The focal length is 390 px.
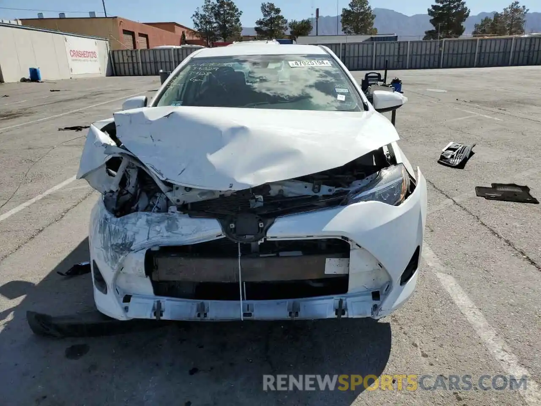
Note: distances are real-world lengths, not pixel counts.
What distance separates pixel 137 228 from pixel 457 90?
1777 centimetres

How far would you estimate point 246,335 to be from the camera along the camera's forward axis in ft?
8.11

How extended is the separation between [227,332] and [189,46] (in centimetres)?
3720

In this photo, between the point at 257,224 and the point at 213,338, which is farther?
the point at 213,338

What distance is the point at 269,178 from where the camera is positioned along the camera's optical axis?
1.97m

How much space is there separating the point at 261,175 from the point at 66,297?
74.4 inches

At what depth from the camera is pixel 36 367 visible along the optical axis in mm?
2240

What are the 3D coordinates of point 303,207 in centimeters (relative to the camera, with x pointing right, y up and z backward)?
(17, -2, -202)

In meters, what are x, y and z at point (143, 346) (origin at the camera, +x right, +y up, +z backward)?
(-0.77, -0.87, -2.40)

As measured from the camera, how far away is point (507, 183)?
506 centimetres

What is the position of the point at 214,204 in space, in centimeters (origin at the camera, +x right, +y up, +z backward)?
(-30, -1, -210)

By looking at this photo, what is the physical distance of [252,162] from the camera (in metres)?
2.06

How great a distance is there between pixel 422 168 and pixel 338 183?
4.08 meters

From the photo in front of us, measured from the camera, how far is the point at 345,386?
209 centimetres

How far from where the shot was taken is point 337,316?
2.01 meters

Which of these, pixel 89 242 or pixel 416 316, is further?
pixel 416 316

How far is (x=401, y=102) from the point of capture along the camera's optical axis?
3719mm

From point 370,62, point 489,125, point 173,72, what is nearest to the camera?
point 173,72

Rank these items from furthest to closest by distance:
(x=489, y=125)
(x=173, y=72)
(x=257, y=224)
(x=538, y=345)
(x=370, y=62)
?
(x=370, y=62) → (x=489, y=125) → (x=173, y=72) → (x=538, y=345) → (x=257, y=224)

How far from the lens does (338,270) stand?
2033mm

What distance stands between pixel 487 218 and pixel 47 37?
30.3 m

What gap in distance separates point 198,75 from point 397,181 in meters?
2.26

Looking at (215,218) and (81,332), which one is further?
(81,332)
